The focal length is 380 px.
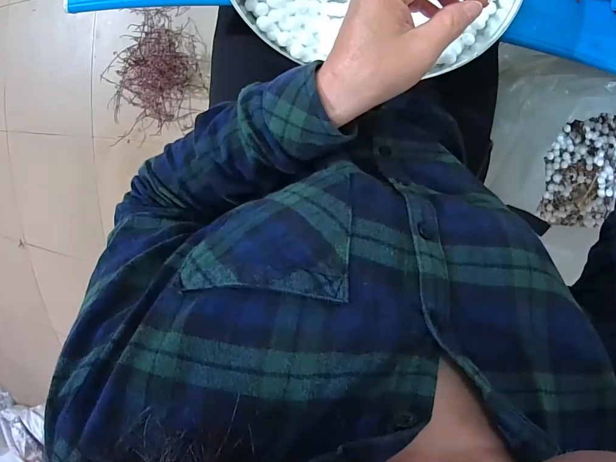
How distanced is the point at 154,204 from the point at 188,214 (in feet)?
0.117

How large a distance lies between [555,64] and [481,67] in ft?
0.370

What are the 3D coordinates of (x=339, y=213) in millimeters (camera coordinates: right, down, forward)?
(17, -9, 200)

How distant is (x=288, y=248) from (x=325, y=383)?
70 mm

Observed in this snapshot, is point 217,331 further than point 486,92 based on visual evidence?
No

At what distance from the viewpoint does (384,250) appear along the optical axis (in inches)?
7.60

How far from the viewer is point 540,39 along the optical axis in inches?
11.67

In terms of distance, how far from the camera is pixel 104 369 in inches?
6.27

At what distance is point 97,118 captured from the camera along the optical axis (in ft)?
3.508

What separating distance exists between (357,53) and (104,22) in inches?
45.42

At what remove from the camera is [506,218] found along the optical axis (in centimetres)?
21.5

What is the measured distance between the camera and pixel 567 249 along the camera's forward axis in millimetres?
529

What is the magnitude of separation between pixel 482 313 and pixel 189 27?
106.5 cm

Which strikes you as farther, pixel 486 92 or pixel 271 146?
pixel 486 92

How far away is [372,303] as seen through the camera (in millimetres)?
178

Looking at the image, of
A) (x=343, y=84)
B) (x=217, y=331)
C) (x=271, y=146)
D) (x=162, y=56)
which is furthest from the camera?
(x=162, y=56)

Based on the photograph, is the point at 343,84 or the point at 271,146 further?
the point at 271,146

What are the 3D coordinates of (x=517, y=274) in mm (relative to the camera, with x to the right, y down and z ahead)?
(117, 28, 189)

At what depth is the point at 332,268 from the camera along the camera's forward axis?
0.597 feet

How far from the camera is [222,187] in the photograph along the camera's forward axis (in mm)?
277

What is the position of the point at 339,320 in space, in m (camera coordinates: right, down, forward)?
(0.014, 0.042, 0.172)

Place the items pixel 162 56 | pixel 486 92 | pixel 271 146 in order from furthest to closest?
pixel 162 56 → pixel 486 92 → pixel 271 146

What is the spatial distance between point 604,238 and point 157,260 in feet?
1.347
